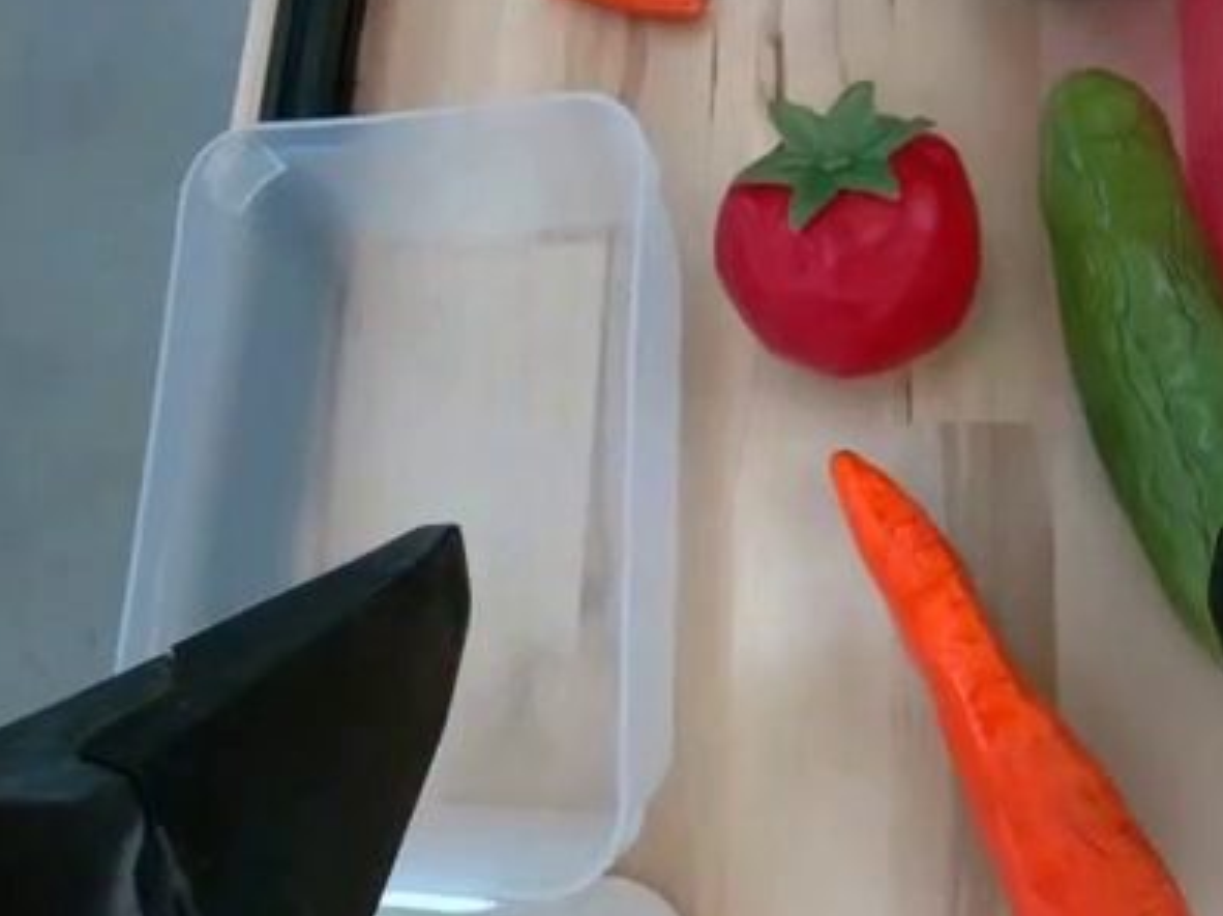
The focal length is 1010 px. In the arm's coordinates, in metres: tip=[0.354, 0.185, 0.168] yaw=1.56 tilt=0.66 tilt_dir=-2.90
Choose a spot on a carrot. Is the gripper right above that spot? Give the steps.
Carrot: at (1004, 712)
Spot straight below the gripper: (909, 648)
Gap right in the image ≈ 0.022 m
Gap up in the image ≈ -0.015 m
Image right, in the arm's axes = (cos(yaw), sin(yaw)) = (cos(1.56), sin(1.56)) = (0.011, 1.000)
Image up, in the arm's axes = (-sin(yaw), cos(yaw)) = (-1.000, 0.011)
Move = gap right × image right + gap up × image up = 0.022 × (0.011, 1.000) + (-0.015) × (-1.000, 0.011) = (0.015, 0.022) m
Target = tip + move = (0.354, 0.185) + (0.015, 0.022) = (0.369, 0.207) m
Length of the move = √(0.015² + 0.022²) = 0.027 m
Lined up (within 0.02 m)? 0.027 ≥ 0.02, so no
